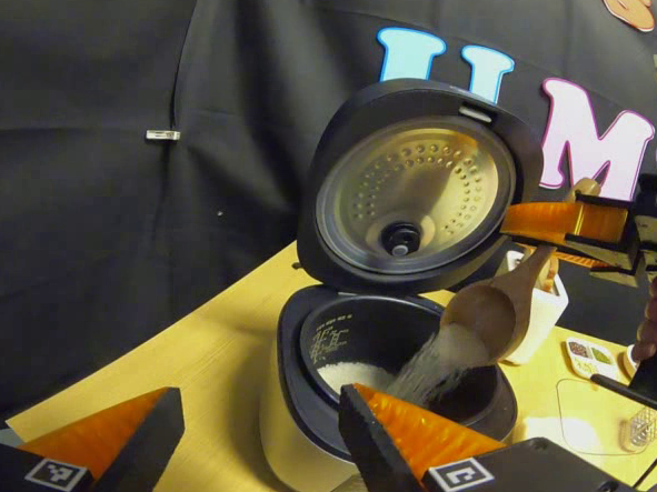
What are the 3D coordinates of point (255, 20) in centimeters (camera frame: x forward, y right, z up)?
(75.3, -16.6, 68.1)

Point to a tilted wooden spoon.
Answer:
(494,312)

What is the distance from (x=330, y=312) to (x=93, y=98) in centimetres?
68.0

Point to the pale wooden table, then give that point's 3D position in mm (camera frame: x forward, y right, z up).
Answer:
(218, 491), at (258, -92, -278)

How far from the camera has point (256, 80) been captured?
0.819 metres

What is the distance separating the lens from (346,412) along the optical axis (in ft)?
0.444

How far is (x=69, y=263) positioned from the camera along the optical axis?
648 millimetres

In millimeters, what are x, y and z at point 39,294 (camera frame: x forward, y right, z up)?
(583, -623, -135)

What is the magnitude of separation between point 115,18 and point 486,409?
96.4cm

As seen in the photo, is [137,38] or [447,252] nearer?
[447,252]

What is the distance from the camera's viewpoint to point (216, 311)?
1.799 feet

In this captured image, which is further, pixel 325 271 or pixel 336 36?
pixel 336 36

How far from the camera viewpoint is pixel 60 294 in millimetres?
643

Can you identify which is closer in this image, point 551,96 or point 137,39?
point 137,39

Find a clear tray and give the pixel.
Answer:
[579, 405]

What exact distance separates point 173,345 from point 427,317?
33.7 centimetres

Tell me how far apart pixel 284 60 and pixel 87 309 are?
881mm

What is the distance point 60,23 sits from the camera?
0.401 m

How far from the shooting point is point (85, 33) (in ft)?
1.527

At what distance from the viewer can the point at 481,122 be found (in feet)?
0.881
